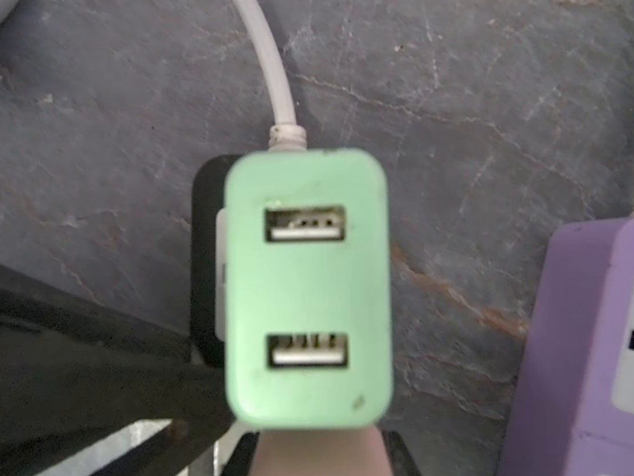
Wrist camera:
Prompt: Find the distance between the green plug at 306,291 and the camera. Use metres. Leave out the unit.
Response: 0.059

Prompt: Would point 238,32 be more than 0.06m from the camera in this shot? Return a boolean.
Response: true

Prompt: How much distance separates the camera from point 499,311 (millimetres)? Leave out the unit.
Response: 133

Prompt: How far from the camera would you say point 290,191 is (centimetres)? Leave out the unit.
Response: 6.0

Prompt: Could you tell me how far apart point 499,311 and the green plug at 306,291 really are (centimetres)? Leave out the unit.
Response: 9.9

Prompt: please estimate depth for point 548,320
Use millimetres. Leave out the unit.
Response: 123

